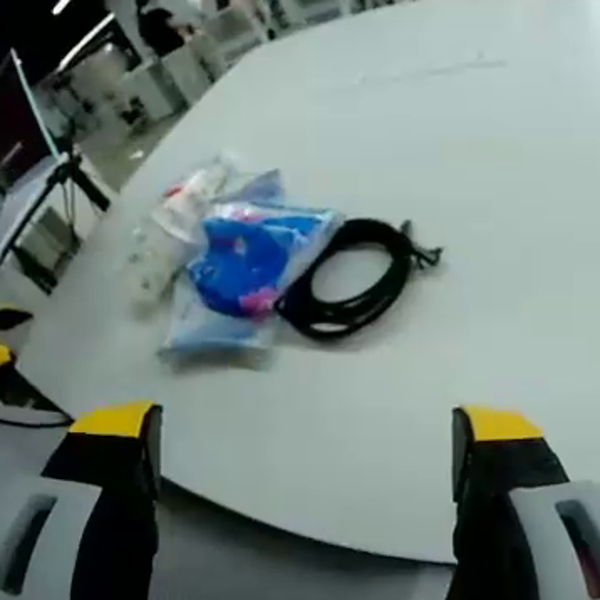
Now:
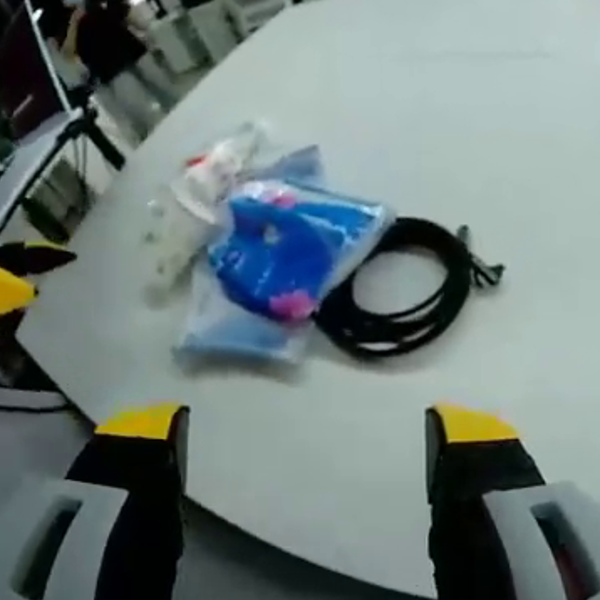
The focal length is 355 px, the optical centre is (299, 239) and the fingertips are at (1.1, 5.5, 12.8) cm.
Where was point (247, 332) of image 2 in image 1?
[223, 330]
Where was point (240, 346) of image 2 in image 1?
[218, 340]
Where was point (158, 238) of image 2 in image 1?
[142, 258]
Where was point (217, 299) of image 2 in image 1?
[196, 307]
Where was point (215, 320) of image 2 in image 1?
[195, 324]
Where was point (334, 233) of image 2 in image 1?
[286, 234]
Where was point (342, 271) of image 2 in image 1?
[298, 267]
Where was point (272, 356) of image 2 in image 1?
[245, 345]
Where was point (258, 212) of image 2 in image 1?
[229, 229]
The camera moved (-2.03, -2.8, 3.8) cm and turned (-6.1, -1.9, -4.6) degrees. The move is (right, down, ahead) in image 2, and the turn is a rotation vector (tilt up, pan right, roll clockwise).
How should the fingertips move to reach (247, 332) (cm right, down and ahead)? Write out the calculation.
Match in image 1: (223, 330)
Lens distortion: small
Without the rotation = (223, 330) rotated by (6.1, 1.9, 4.6) degrees = (231, 285)
Shift in y = 285 - 332 = -47 px
Pixels from centre = 285 - 239 = 46 px
Depth = (focal length * move down - pixels from centre * move ahead) / shift = (355 * (-2.8) - 46 * 3.8) / (-47) = (-994 - 174.8) / (-47) = -1168.8 / (-47) = 24.9 cm
Right of the camera ≈ -3.8 cm
Down from the camera ≈ 6.8 cm
From the fingertips = (right, down, depth) - fingertips = (-3.8, 6.8, 24.9) - (1.1, 5.5, 12.8) = (-4.9, 1.3, 12.1) cm
Between the fingers? no
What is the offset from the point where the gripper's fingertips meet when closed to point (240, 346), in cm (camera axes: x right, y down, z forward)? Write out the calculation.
Match in image 1: (218, 340)
Lens distortion: small
Without the rotation = (218, 340) rotated by (6.1, 1.9, 4.6) degrees = (226, 294)
Shift in y = 294 - 346 = -52 px
Pixels from centre = 294 - 239 = 55 px
Depth = (focal length * move down - pixels from centre * move ahead) / shift = (355 * (-2.8) - 55 * 3.8) / (-52) = (-994 - 209) / (-52) = -1203 / (-52) = 23.1 cm
Right of the camera ≈ -4.0 cm
Down from the camera ≈ 7.2 cm
From the fingertips = (right, down, depth) - fingertips = (-4.0, 7.2, 23.1) - (1.1, 5.5, 12.8) = (-5.1, 1.7, 10.3) cm
Between the fingers? no
